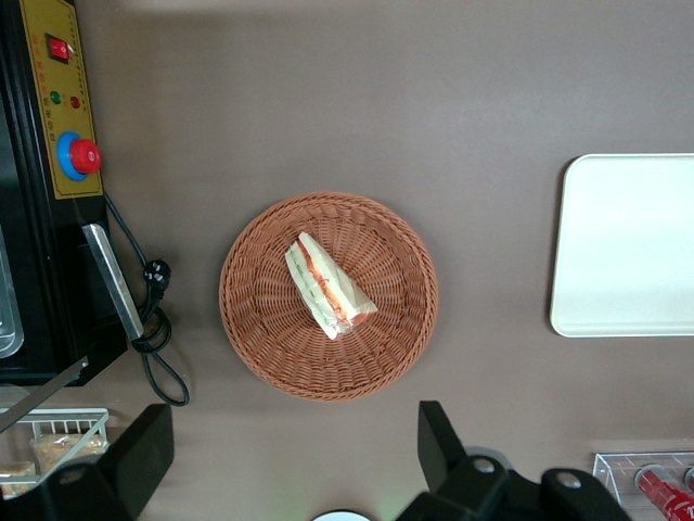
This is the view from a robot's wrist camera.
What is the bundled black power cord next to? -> The black machine with a yellow panel
How far into the scene is the basket at (x=261, y=359), counting from the camera? Use millimeters. Spell it out. -> five hundred ninety-six millimetres
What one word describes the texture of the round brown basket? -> Woven
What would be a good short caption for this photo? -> A wrapped sandwich sits in a round container on a grey surface, with a white tray to the right.
